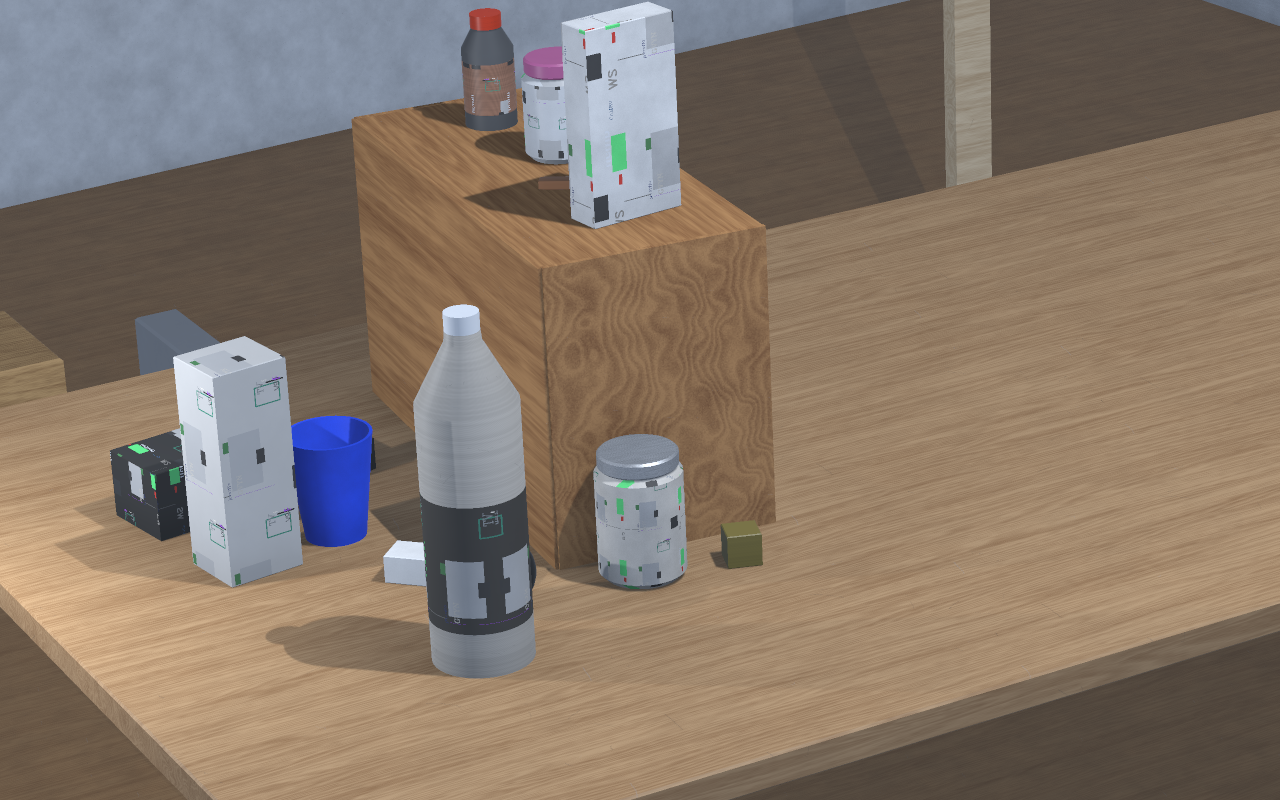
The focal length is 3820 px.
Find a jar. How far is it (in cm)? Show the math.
Pixel: (640, 511)
Opposite edges: (636, 434), (643, 588)
Size in pixels = √((643 - 636)² + (588 - 434)²) = 154 px
Physical size ≈ 13.4 cm
Distance = focal length × physical size / size in pixels = 3820 × 13.4 / 154 = 332.4 cm
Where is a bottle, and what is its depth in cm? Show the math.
Pixel: (473, 507)
Opposite edges: (459, 305), (486, 677)
Size in pixels = √((486 - 459)² + (677 - 305)²) = 373 px
Physical size ≈ 31.8 cm
Distance = focal length × physical size / size in pixels = 3820 × 31.8 / 373 = 325.7 cm
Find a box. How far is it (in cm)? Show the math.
Pixel: (621, 114)
Opposite edges: (566, 118), (676, 112)
Size in pixels = √((676 - 566)² + (118 - 112)²) = 110 px
Physical size ≈ 10.0 cm
Distance = focal length × physical size / size in pixels = 3820 × 10.0 / 110 = 347.3 cm
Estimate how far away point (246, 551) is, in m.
3.365
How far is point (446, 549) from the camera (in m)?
3.142
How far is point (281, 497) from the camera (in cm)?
337.2
